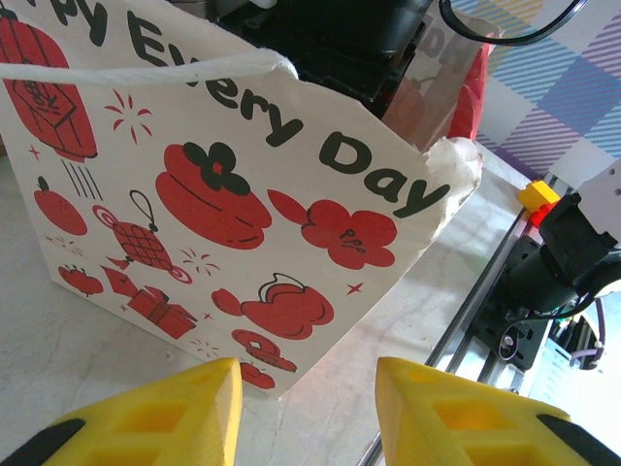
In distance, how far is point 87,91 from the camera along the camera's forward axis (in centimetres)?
14.0

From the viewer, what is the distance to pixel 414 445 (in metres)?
0.06

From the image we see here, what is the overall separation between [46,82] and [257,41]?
8.4 centimetres

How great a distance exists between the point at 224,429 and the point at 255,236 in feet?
0.31

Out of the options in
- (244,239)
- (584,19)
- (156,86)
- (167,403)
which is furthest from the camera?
(584,19)

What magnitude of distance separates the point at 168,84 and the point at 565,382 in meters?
0.47

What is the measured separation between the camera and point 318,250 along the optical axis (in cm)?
15.4

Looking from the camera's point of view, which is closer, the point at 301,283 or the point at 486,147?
the point at 301,283

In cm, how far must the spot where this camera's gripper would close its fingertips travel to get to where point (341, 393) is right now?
25.1

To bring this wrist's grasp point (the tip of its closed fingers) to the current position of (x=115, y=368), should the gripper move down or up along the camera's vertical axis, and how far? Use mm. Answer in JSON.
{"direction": "down", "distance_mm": 65}

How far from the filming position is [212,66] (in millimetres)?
111

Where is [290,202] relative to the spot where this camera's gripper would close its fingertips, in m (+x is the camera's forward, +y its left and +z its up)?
(0.048, 0.006, 0.047)

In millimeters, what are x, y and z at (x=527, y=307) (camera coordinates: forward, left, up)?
(421, -248, -81)

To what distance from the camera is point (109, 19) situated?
116 mm

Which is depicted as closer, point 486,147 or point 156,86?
point 156,86

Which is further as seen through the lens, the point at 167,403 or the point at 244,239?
the point at 244,239

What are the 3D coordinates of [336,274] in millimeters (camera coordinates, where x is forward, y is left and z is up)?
(159, -13, -17)

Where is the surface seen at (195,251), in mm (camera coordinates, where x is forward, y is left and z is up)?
(190, 54, -9)

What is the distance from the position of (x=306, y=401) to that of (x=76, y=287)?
202 millimetres

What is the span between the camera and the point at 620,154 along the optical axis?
1.936ft

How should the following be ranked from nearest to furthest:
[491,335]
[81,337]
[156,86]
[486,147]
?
[156,86]
[81,337]
[491,335]
[486,147]

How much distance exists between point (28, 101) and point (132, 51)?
71 millimetres

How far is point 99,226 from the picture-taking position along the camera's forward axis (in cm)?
20.9

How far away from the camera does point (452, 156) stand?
0.359ft

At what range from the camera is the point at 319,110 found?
0.11 m

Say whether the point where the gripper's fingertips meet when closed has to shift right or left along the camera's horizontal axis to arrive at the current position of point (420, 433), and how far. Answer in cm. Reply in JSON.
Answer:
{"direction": "right", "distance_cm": 1.7}

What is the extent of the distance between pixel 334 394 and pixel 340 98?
0.28 metres
